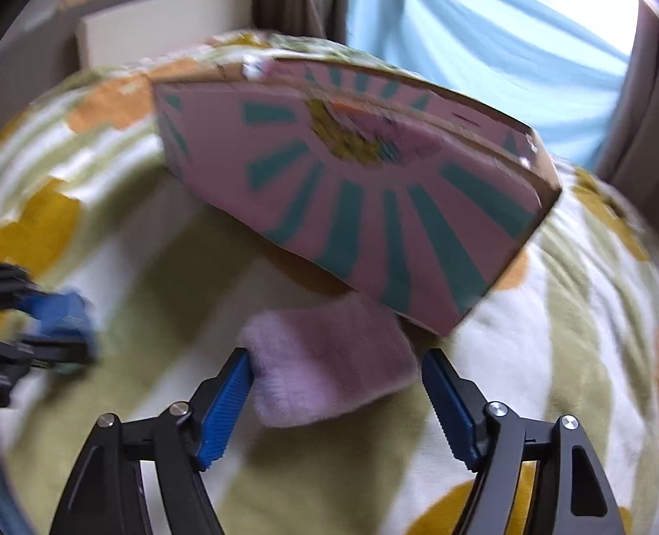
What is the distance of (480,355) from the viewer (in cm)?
13.8

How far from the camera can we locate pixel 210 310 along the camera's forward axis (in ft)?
0.52

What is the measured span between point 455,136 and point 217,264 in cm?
16.0

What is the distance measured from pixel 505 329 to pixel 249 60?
14.53 inches

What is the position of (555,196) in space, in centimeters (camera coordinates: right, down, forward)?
(7.9, -2.7, 7.0)

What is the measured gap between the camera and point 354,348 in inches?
4.47

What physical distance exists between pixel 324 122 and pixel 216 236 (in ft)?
0.40

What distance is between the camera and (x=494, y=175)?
0.259ft

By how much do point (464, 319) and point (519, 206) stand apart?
68 mm

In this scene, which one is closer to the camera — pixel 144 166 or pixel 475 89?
pixel 144 166

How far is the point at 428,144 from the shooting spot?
0.290ft

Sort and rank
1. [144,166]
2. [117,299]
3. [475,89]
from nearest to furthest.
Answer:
[117,299] < [144,166] < [475,89]

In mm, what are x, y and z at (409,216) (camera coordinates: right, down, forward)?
(34, -22, 111)

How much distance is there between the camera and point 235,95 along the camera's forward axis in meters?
0.12

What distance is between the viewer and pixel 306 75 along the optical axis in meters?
0.26

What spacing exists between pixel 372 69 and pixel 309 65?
8.0cm

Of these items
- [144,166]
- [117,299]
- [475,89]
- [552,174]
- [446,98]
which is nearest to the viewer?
[552,174]

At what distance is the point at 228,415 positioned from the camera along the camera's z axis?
81 millimetres

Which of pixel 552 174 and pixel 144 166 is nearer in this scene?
pixel 552 174

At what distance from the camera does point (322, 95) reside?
10.0 cm

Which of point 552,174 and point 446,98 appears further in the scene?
point 446,98

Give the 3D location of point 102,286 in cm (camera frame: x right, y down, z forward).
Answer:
(-17.5, 1.2, 15.8)

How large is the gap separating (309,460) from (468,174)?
13.9 centimetres
